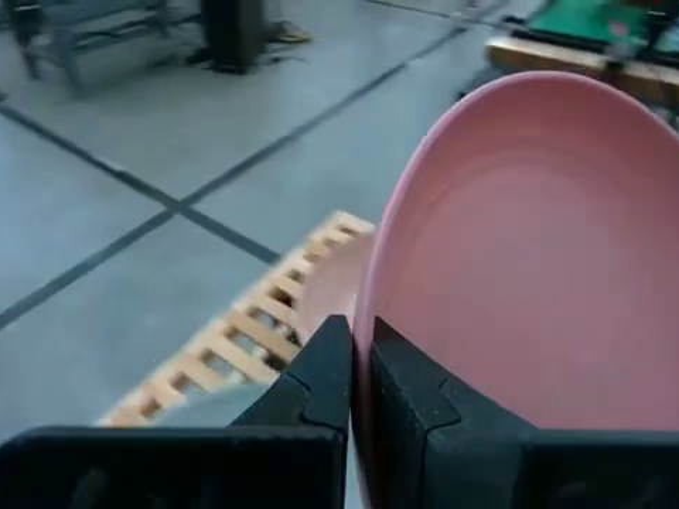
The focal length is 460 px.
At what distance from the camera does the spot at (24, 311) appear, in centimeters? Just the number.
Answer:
152.0
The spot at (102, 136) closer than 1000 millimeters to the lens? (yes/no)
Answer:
No.
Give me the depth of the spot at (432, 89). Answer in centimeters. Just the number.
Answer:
282.3
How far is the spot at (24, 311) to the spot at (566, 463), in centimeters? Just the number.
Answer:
186.2
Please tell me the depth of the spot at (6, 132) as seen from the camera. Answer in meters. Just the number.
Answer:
2.378
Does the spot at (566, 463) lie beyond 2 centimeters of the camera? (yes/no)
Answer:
Yes.
